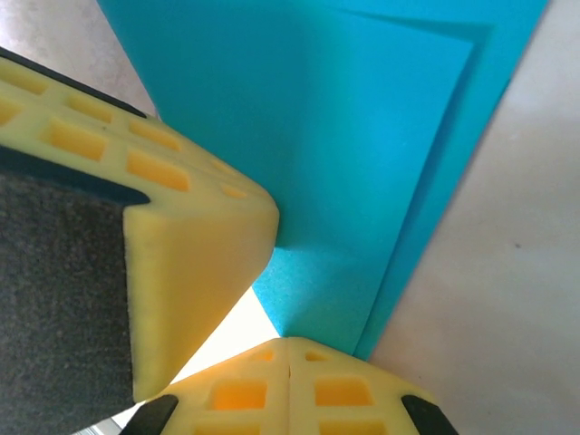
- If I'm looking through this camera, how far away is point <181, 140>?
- 0.079 meters
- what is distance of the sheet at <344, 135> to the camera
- 0.064 meters
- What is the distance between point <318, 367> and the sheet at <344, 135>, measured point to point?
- 0.047 meters
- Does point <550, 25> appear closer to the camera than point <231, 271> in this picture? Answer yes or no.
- Yes
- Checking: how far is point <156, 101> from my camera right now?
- 0.087 meters
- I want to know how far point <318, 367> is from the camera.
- 0.073 meters
